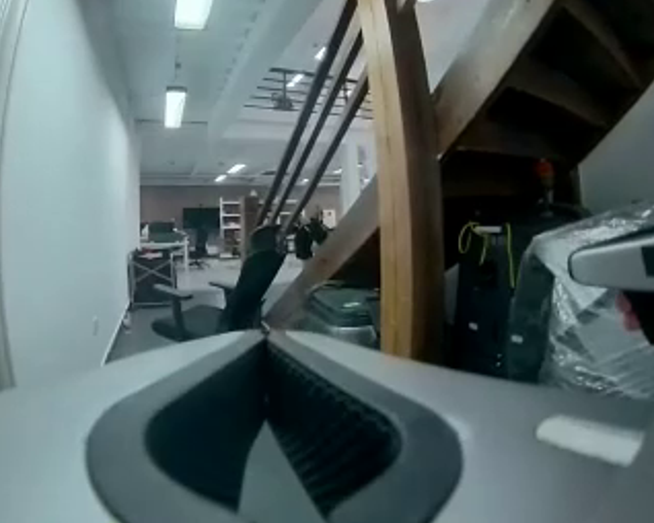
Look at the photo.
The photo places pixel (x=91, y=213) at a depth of 4.8 ft.
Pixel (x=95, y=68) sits 4.1 ft from the camera.
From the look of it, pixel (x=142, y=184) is 10.5 ft from the camera.
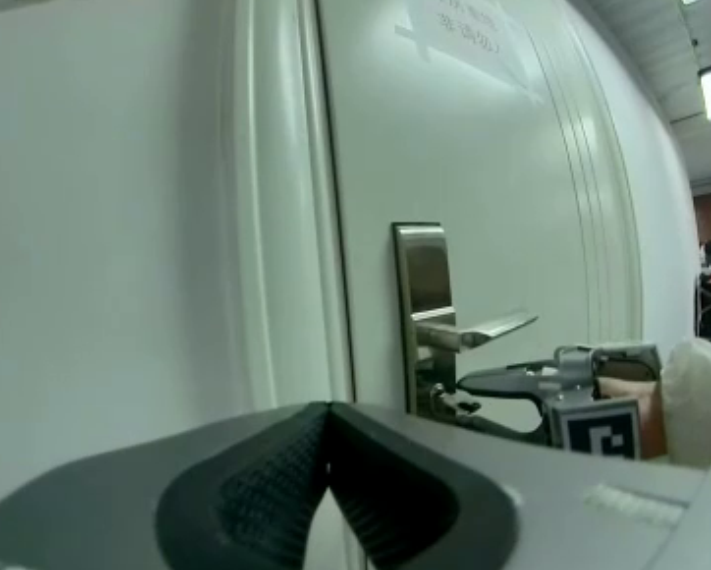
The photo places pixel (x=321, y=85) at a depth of 0.9 ft.
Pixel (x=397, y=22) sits 1.1 ft from the camera.
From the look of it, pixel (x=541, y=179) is 1.5 ft from the camera.
